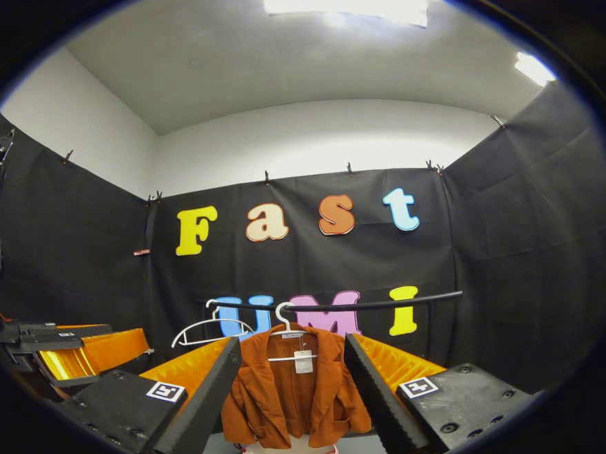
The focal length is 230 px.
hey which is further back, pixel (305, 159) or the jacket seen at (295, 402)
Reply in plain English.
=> Pixel (305, 159), by depth.
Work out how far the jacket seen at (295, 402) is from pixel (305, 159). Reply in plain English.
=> Best guess: 1.67 m.
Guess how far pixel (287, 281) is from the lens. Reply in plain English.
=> The depth is 1.05 m.
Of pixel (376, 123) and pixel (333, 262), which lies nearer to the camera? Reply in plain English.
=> Going with pixel (333, 262).
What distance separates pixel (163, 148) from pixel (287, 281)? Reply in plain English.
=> About 1.98 m apart.
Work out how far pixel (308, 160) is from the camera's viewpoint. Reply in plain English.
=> Estimated at 1.63 m.
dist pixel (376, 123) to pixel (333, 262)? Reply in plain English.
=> Approximately 1.58 m.
